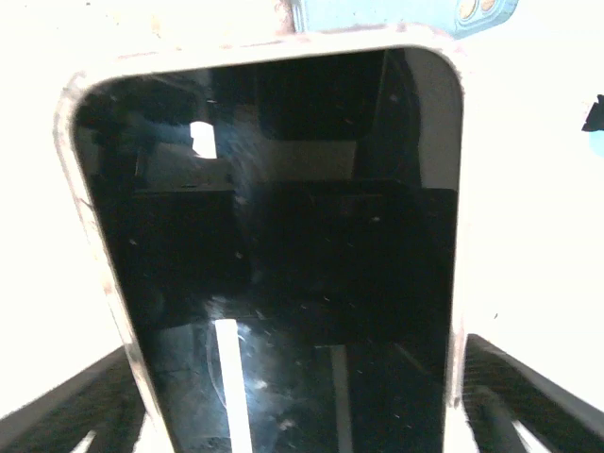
Operator: Depth of the spot at (557, 154) from the viewer? Answer in inches.
Robot: 15.4 in
Operator: 15 in — is the spot at (19, 385) closer than that to the camera? Yes or no?
Robot: Yes
Operator: Tell me by how much the spot at (578, 304) is farther from the camera than the spot at (24, 95). Answer in inches.
Robot: 13.7 in
Operator: Does the spot at (21, 340) or the spot at (538, 217) sit farther from the camera?
Robot: The spot at (538, 217)
